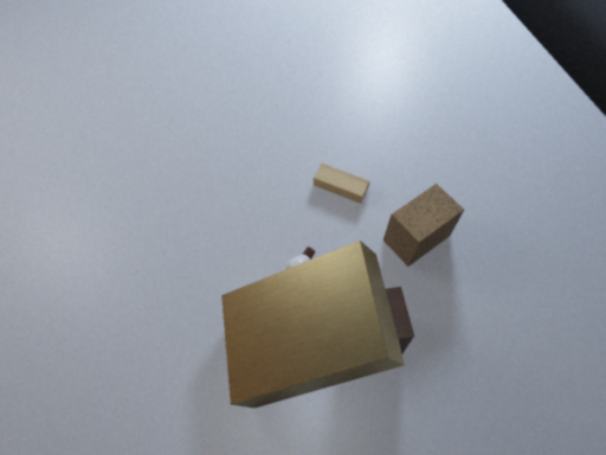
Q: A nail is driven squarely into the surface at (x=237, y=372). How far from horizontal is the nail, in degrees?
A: 59
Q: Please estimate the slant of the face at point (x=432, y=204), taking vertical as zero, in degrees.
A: 90
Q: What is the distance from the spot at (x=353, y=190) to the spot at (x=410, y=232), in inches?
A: 4
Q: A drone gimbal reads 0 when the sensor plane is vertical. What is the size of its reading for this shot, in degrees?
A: 60
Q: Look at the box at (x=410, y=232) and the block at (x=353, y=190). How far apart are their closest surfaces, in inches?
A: 2
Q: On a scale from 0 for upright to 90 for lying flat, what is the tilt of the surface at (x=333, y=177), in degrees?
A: 89
